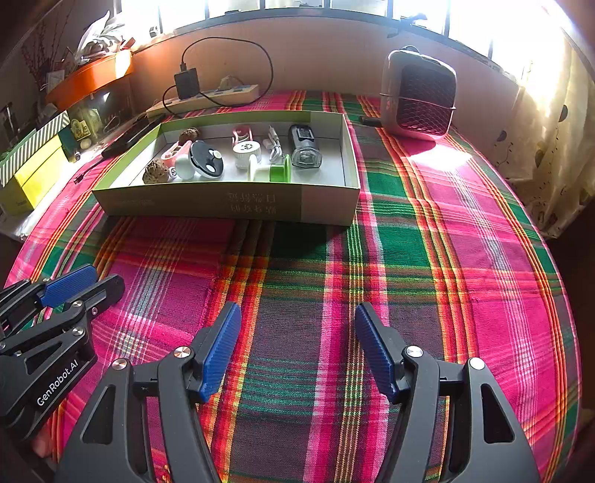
When point (255, 408) and point (433, 82) are compared by camera distance, the farther is point (433, 82).
In the real scene, point (433, 82) and point (255, 408) are separated by 37.5 cm, point to point.
As far as I can tell, point (192, 146) is 17.8 cm from the camera.
Between point (469, 259) and point (483, 170), the one that comes first in depth is point (469, 259).
